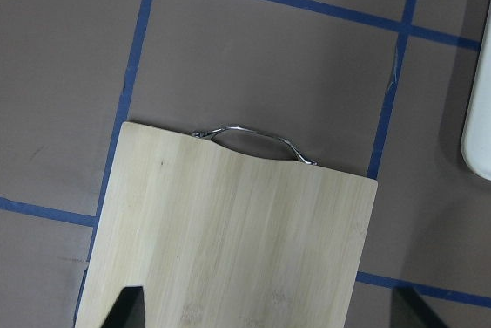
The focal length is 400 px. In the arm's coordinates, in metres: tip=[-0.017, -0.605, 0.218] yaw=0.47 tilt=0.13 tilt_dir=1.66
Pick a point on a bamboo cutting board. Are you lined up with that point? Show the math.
Bamboo cutting board: pixel (241, 246)
Going straight down, the gripper lands at: (237, 217)
Gap right in the picture ≈ 0.003 m
Gap up in the picture ≈ -0.026 m
Picture right, in the arm's axes = (cos(yaw), sin(yaw)) = (cos(0.47), sin(0.47)) = (0.892, 0.453)
Picture up, in the arm's axes = (-sin(yaw), cos(yaw)) = (-0.453, 0.892)
Move = gap right × picture right + gap up × picture up = 0.003 × (0.892, 0.453) + (-0.026) × (-0.453, 0.892) = (0.014, -0.022) m
Goal = tip + move = (-0.017, -0.605) + (0.014, -0.022) = (-0.003, -0.627) m
Distance to move = √(0.014² + (-0.022)²) = 0.026 m
Lined up (within 0.02 m)? 0.026 ≥ 0.02, so no
